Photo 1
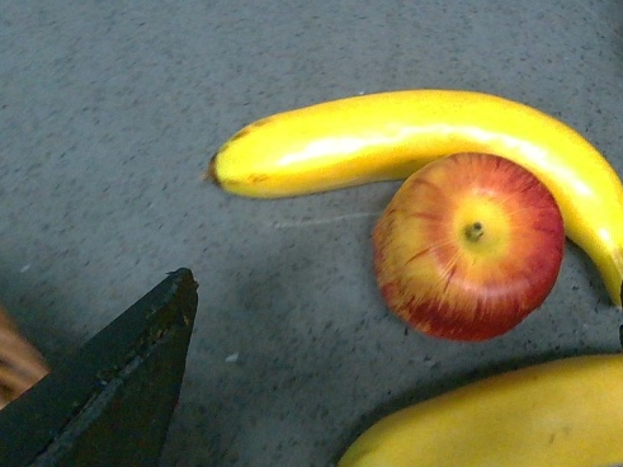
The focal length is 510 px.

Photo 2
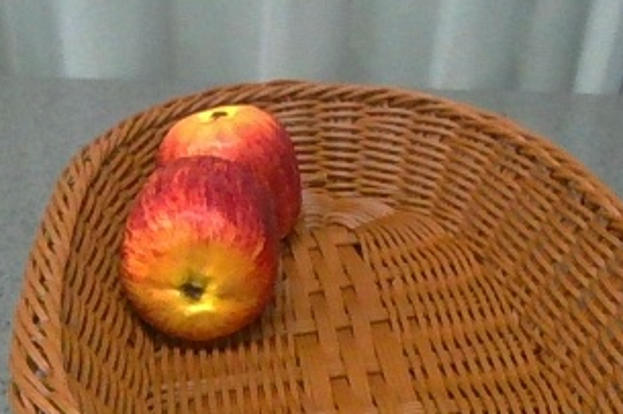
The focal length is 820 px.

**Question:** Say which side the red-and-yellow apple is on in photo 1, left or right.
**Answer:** right

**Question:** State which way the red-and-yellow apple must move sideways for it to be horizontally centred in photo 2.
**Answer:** right

